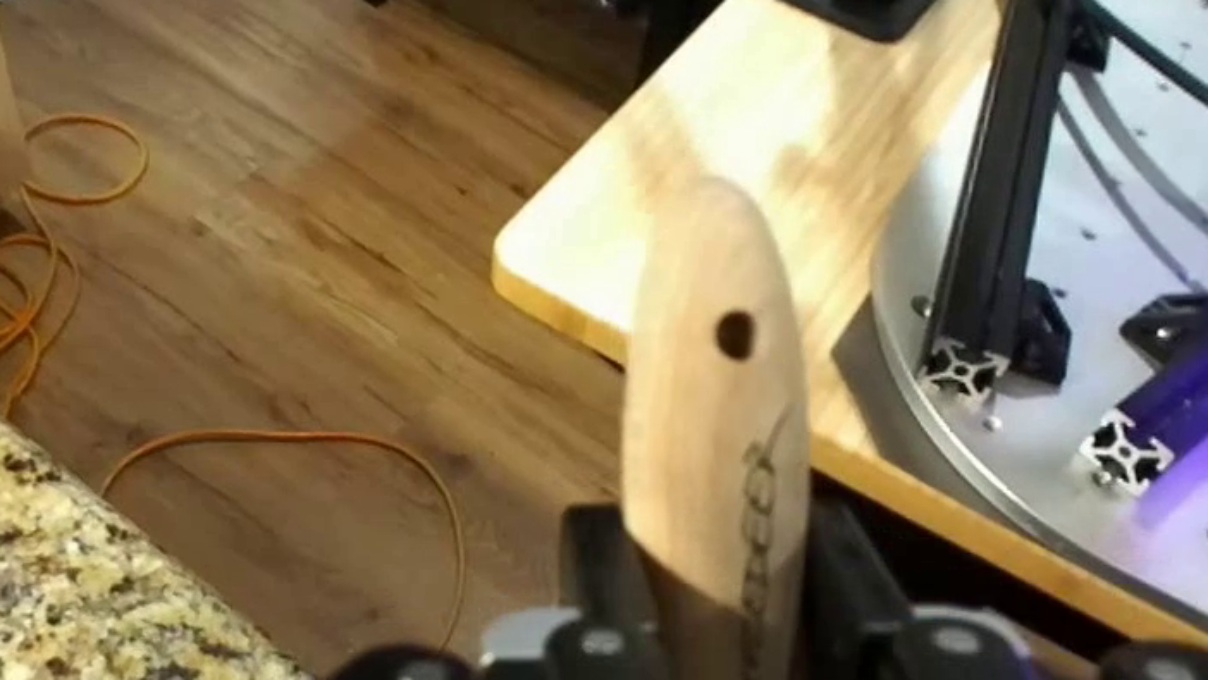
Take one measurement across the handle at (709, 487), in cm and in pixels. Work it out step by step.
Actual size ≈ 2.3 cm
Edge pixels: (620, 484), (809, 492)
Size in the image = √((809 − 620)² + (492 − 484)²) = 189 px
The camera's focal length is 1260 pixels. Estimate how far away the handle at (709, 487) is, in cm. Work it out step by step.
Distance = focal length × actual size / size in the image = 1260 × 2.3 / 189 = 15.3 cm
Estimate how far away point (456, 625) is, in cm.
139.5
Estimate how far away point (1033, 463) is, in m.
0.431
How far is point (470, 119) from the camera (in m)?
1.910
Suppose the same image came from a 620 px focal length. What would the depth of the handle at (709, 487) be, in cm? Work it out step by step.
Distance = focal length × actual size / size in the image = 620 × 2.3 / 189 = 7.5 cm
